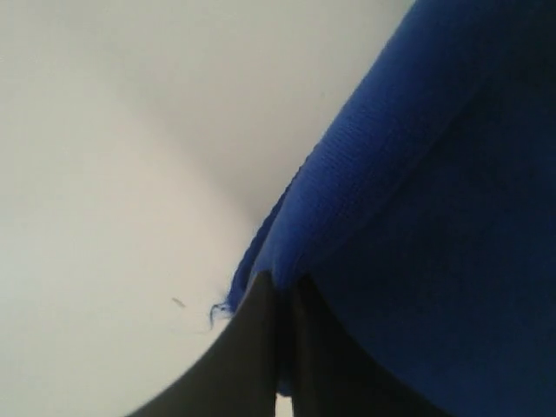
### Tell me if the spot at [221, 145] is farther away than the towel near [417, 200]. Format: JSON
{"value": true}

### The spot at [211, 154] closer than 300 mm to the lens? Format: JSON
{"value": true}

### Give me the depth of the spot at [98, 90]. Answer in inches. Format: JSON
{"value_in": 7.8}

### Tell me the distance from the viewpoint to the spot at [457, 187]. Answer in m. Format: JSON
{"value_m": 0.138}

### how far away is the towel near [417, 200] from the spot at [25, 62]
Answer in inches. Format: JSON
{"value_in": 7.7}

